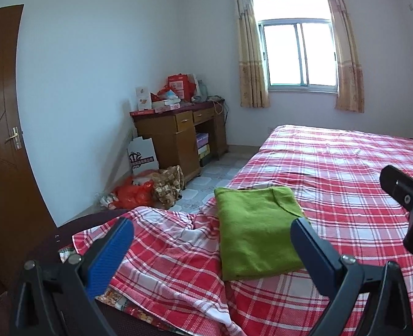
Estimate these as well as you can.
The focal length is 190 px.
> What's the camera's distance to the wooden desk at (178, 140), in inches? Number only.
68.4
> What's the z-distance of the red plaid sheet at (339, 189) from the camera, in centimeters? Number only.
52.0
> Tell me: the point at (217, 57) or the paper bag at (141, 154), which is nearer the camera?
paper bag at (141, 154)
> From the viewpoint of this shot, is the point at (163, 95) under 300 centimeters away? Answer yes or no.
Yes.
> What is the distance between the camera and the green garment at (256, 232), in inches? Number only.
13.9
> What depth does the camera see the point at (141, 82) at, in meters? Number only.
1.896
